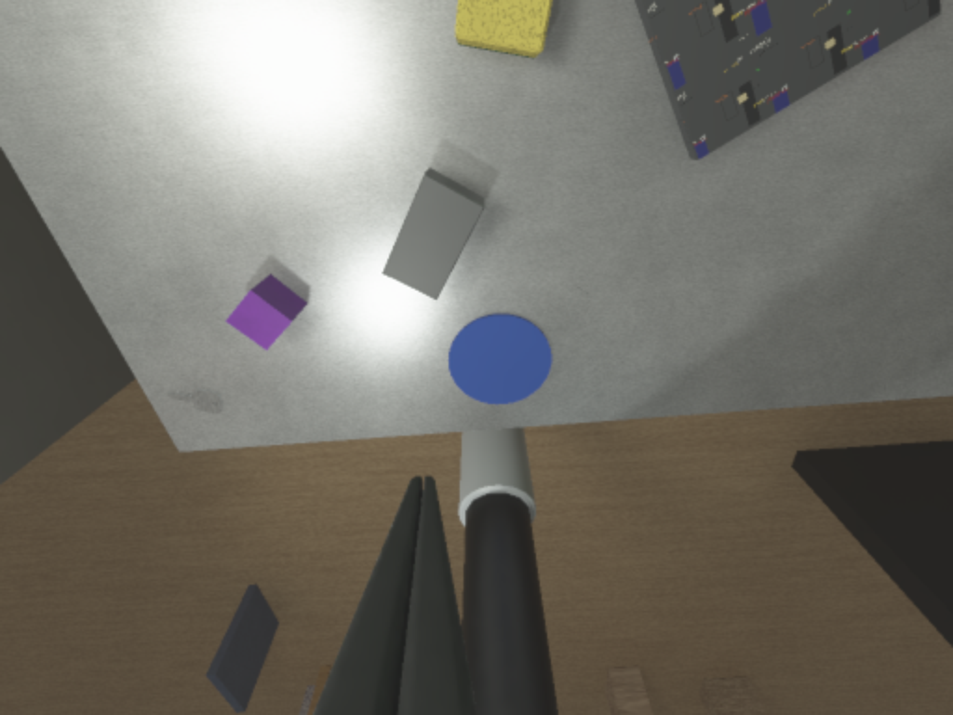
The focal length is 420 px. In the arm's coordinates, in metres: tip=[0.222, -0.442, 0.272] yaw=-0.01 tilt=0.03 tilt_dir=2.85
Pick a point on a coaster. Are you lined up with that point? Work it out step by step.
Coaster: at (499, 358)
Spot straight below the gripper: (458, 235)
Error right in the picture: about 0.036 m
Error up in the picture: about -0.125 m
Picture right, in the arm's axes = (cos(yaw), sin(yaw)) = (cos(-0.01), sin(-0.01)) = (1.000, -0.010)
Picture up, in the arm's axes = (-sin(yaw), cos(yaw)) = (0.010, 1.000)
Move = error right * picture right + error up * picture up = 0.036 * (1.000, -0.010) + (-0.125) * (0.010, 1.000) = (0.035, -0.125) m
New position = tip + move = (0.222, -0.442) + (0.035, -0.125) = (0.257, -0.567) m
Distance to move = sqrt(0.035^2 + (-0.125)^2) = 0.130 m
Lined up (within 0.02 m)? 0.130 >= 0.02, so no
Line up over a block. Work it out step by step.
Block: at (434, 233)
Spot straight below the gripper: (458, 235)
Error right in the picture: about -0.018 m
Error up in the picture: about 0.001 m
Picture right, in the arm's axes = (cos(yaw), sin(yaw)) = (cos(-0.01), sin(-0.01)) = (1.000, -0.010)
Picture up, in the arm's axes = (-sin(yaw), cos(yaw)) = (0.010, 1.000)
Move = error right * picture right + error up * picture up = -0.018 * (1.000, -0.010) + 0.001 * (0.010, 1.000) = (-0.018, 0.001) m
New position = tip + move = (0.222, -0.442) + (-0.018, 0.001) = (0.204, -0.441) m
Distance to move = sqrt((-0.018)^2 + 0.001^2) = 0.018 m
Lined up already (within 0.02 m)? 0.018 < 0.02, so yes
